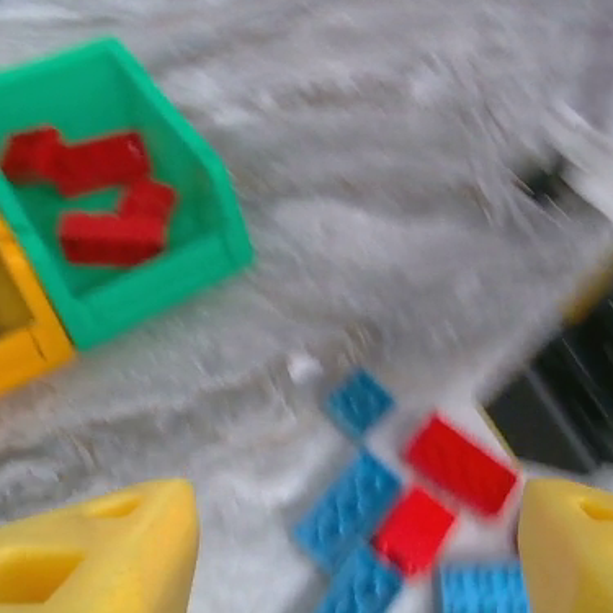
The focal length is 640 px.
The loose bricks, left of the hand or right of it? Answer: right
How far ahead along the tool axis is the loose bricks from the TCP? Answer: 19.1 cm
